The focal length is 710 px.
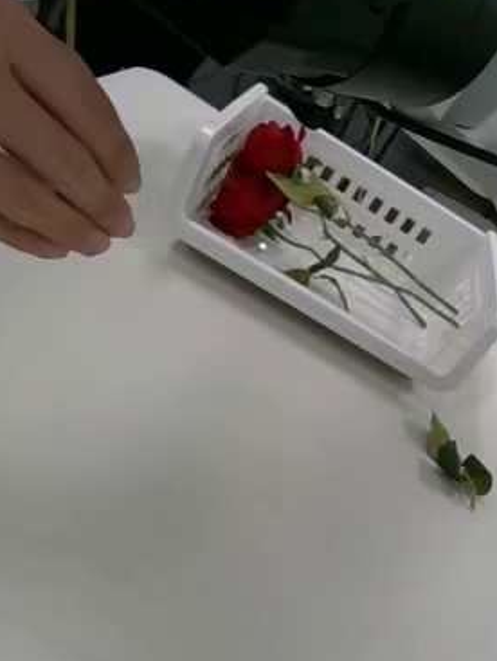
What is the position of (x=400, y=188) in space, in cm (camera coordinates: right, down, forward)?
(19.7, -18.2, 93.8)

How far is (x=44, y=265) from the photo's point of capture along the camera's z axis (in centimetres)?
64.0

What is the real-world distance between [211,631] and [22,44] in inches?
13.57

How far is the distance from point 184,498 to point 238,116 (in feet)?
1.56

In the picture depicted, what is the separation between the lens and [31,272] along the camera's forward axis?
62.1cm

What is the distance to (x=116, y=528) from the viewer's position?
0.46 meters

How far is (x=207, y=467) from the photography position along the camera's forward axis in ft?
1.77

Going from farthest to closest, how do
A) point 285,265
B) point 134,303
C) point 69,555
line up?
1. point 285,265
2. point 134,303
3. point 69,555

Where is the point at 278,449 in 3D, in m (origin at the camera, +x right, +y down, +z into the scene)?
(0.025, 0.102, 0.595)

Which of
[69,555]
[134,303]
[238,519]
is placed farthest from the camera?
[134,303]

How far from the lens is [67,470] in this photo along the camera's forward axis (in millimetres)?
476

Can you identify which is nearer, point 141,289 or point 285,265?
point 141,289

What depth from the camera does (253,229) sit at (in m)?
0.82

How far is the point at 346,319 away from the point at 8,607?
1.518ft

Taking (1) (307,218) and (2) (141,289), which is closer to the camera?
(2) (141,289)

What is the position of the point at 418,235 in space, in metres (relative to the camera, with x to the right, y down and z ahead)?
(0.224, -0.124, 0.950)

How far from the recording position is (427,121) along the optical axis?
1.186 feet

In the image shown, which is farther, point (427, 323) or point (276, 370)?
point (427, 323)

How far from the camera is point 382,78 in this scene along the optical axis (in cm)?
29.8

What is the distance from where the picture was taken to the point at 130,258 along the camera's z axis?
713 mm

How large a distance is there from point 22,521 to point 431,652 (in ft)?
1.02

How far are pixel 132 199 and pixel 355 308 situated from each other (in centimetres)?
28.4

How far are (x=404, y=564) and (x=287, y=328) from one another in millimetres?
285
